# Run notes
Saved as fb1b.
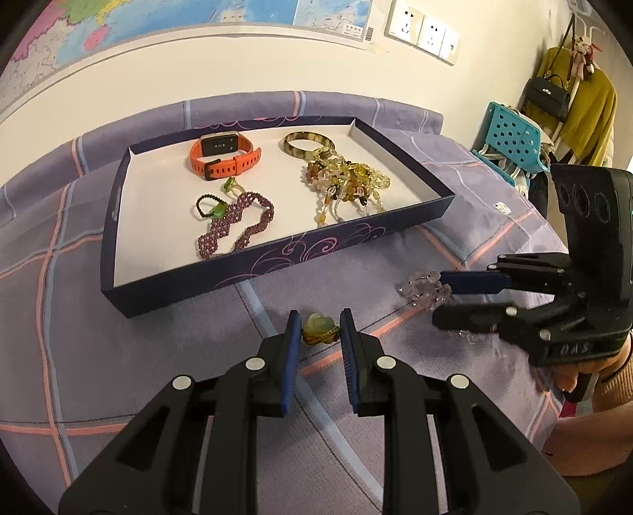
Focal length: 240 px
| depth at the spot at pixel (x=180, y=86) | 230 millimetres |
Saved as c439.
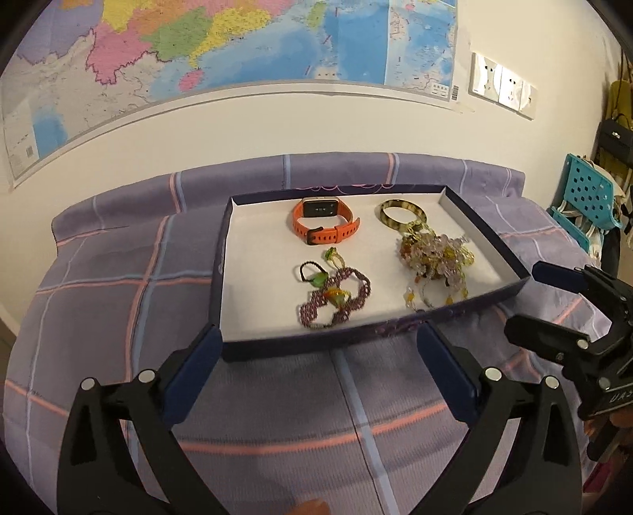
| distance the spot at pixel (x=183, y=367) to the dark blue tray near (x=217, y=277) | 120 millimetres |
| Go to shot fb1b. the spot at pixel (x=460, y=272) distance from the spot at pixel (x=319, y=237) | 107 millimetres |
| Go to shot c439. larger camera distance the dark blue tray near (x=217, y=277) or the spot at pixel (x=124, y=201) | the spot at pixel (x=124, y=201) |
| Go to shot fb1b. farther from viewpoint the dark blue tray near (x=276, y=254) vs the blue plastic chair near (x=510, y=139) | the blue plastic chair |
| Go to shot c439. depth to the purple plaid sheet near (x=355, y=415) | 133 millimetres |
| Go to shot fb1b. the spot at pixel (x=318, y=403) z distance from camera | 111 millimetres |
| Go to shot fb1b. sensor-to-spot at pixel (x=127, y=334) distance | 107 millimetres |
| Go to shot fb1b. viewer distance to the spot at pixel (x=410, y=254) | 193 millimetres |
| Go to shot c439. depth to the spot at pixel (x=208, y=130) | 288 millimetres |
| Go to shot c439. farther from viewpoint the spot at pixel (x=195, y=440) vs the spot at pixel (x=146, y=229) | the spot at pixel (x=146, y=229) |
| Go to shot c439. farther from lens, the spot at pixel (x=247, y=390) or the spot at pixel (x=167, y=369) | the spot at pixel (x=247, y=390) |
